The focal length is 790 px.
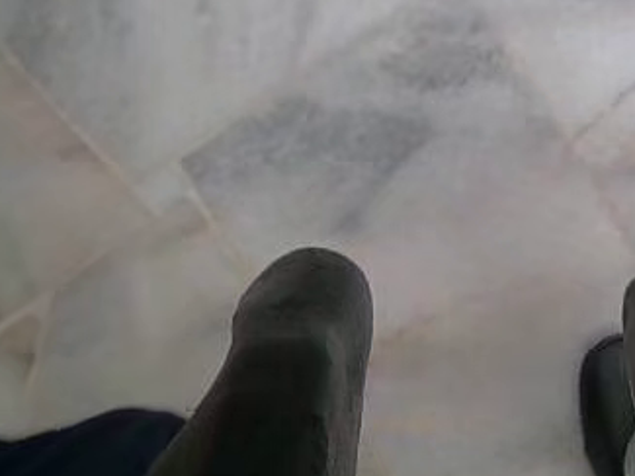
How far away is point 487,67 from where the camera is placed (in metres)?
0.595

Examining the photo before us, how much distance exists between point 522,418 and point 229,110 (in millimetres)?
332

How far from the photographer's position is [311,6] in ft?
2.044

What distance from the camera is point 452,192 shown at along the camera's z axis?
0.604 meters

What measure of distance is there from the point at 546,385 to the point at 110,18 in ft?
1.469

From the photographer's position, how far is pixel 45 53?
670mm

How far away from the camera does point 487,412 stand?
23.64 inches

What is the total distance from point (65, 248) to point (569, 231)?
40.1 cm

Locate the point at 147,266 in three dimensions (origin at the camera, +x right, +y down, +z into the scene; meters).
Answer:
(-0.133, 0.023, 0.657)

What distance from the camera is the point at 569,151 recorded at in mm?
584

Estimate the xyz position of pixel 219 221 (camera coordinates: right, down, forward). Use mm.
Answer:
(-75, -13, 643)

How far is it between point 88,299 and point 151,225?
0.080 meters

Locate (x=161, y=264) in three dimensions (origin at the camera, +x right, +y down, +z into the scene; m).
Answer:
(-0.122, 0.021, 0.655)

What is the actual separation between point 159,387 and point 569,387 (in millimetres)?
327

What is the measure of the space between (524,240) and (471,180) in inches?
2.43

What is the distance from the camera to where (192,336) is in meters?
0.651

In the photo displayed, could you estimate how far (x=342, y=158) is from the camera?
62.1 centimetres

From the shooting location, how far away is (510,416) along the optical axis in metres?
0.597
